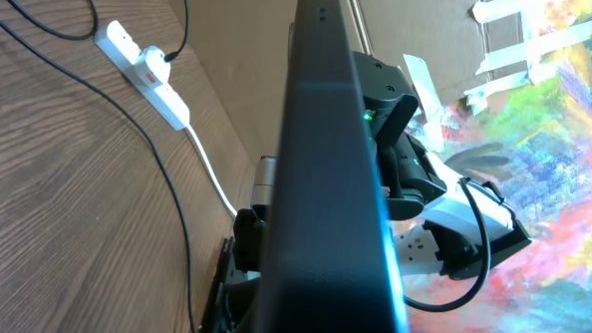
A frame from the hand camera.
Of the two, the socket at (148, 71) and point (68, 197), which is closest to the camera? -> point (68, 197)
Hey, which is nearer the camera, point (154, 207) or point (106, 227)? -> point (106, 227)
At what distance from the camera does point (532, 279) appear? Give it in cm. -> 131.7 cm
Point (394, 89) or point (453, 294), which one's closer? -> point (394, 89)
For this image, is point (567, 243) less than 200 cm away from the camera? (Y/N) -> Y
